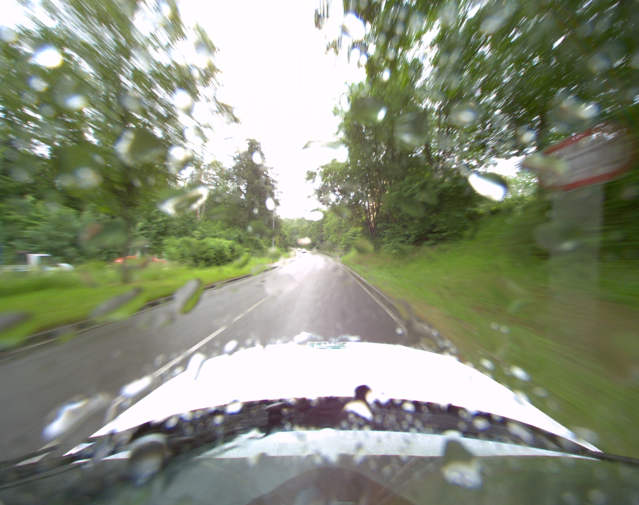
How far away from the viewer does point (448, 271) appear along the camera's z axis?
10.6 metres

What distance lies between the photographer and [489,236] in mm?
12232

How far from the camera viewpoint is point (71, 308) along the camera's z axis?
5.52m

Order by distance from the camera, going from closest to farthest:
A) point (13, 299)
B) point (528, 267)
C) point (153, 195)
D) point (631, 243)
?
1. point (631, 243)
2. point (13, 299)
3. point (528, 267)
4. point (153, 195)

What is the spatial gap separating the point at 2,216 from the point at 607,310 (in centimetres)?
4282

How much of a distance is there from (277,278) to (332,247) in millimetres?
52074

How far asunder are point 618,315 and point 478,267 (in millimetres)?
5019

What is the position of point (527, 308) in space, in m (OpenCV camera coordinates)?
(4.87, 1.36, 5.71)

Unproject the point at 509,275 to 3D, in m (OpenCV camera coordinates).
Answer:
(6.13, 0.79, 7.91)

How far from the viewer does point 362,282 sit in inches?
461

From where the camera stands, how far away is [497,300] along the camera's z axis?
670cm

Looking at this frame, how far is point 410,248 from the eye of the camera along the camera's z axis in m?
18.5

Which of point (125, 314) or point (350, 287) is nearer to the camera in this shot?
point (125, 314)

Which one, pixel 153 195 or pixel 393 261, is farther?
pixel 393 261

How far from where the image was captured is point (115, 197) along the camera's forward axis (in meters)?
10.1

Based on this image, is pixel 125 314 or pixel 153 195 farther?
pixel 153 195

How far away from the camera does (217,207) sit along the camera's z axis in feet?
171

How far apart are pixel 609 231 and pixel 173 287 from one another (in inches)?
519

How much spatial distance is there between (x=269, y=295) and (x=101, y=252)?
2780 centimetres

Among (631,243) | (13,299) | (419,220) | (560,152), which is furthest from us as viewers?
(419,220)

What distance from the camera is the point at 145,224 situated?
94.0ft

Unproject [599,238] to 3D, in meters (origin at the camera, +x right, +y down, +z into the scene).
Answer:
(6.90, -0.31, 5.98)

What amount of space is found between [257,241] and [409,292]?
39480 mm
